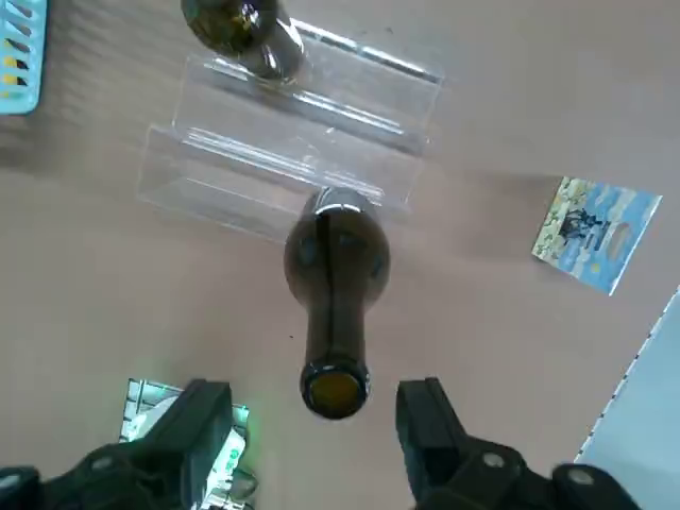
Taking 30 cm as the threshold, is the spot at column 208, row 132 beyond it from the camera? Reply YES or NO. YES.
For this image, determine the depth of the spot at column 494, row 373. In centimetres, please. The camera sees the spot at column 494, row 373 at a depth of 66.6 cm.
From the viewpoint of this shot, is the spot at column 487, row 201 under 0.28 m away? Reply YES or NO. NO.
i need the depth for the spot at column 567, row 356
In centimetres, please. The camera is separated from the spot at column 567, row 356 by 66.0 cm.
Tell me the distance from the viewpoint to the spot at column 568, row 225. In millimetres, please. In camera coordinates, the spot at column 568, row 225 has a depth of 547 mm.
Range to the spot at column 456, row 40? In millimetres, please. From the viewpoint of this photo, the spot at column 456, row 40 is 526 mm away.
